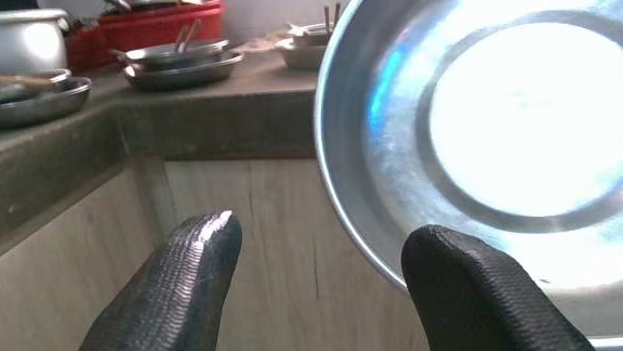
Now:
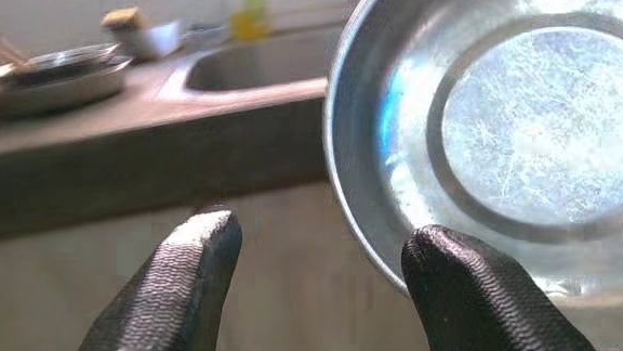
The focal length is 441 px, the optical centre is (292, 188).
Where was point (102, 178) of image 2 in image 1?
hidden
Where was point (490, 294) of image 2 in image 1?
on the gripper
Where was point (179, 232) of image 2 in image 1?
on the gripper
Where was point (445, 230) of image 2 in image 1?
on the gripper
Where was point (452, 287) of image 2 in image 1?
on the gripper
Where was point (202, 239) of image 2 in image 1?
on the gripper
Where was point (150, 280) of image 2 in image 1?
on the gripper
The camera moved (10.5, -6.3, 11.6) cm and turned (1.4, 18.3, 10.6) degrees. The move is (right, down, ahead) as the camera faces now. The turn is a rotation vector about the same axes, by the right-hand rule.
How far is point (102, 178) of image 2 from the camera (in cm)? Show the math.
Same point in image 1: hidden, so can't triangulate
Depth ≈ 39.7 cm
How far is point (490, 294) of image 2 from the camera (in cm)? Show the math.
Same point in image 1: it moves with the camera, so can't triangulate
Depth ≈ 6.9 cm
